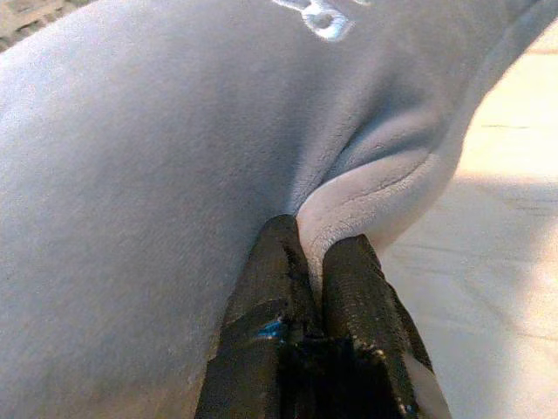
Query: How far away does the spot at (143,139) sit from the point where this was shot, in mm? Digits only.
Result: 85
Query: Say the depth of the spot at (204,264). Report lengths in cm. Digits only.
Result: 8.2
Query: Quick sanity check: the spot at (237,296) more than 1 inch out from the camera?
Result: yes
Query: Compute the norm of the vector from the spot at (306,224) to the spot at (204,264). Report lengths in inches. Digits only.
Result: 1.0
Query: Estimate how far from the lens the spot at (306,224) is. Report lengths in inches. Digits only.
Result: 3.4
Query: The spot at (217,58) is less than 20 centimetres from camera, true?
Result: yes
